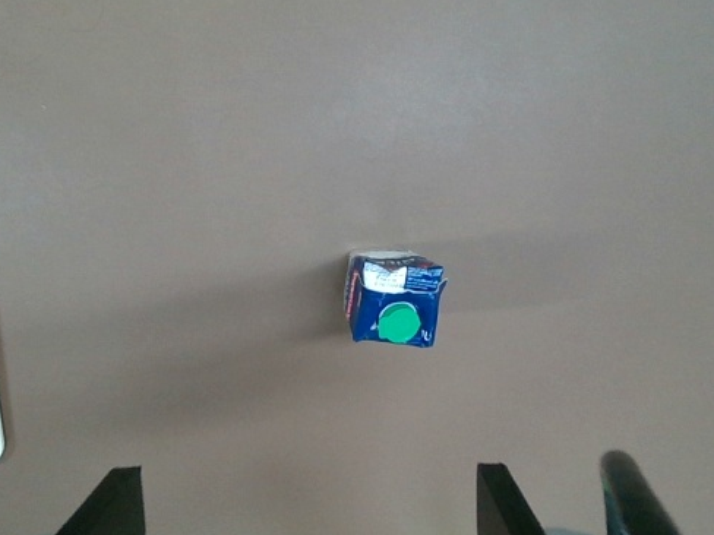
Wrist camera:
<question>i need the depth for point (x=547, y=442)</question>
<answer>That's 0.685 m.</answer>
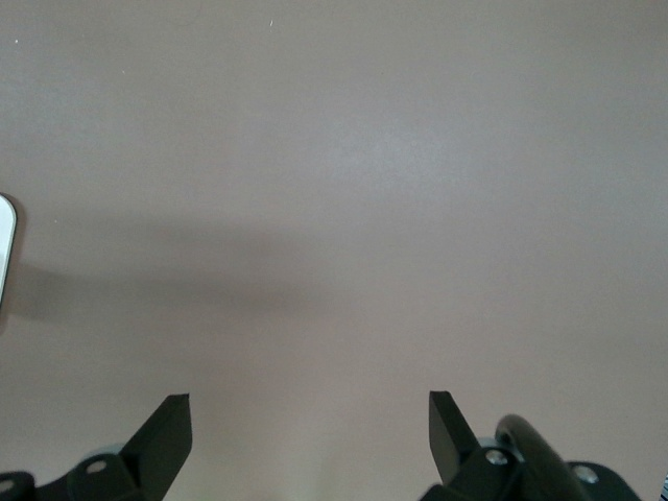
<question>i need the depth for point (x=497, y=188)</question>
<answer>That's 0.572 m.</answer>
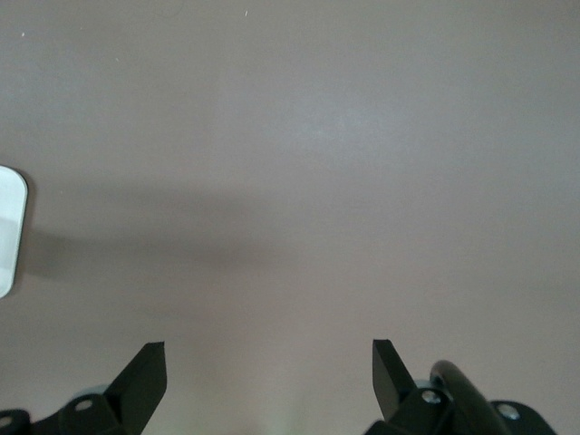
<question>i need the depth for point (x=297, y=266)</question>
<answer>That's 0.589 m.</answer>
